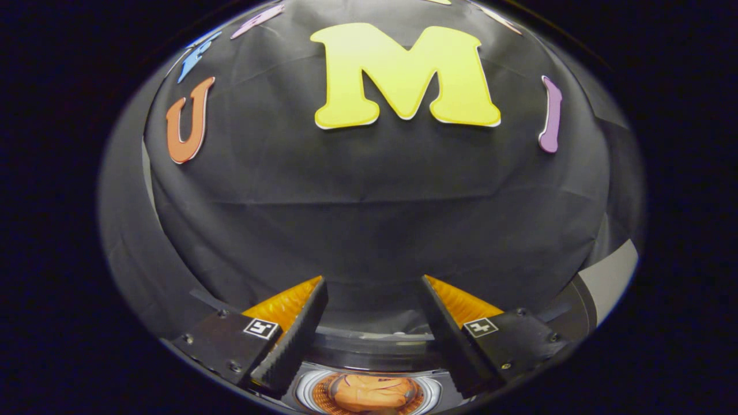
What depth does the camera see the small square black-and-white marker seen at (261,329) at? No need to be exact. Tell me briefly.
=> The small square black-and-white marker seen at (261,329) sits 6cm from the camera.
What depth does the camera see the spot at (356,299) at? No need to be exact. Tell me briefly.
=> The spot at (356,299) sits 45cm from the camera.
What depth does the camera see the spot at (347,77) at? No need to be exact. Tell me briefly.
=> The spot at (347,77) sits 26cm from the camera.
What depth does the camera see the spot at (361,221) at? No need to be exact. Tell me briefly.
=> The spot at (361,221) sits 40cm from the camera.
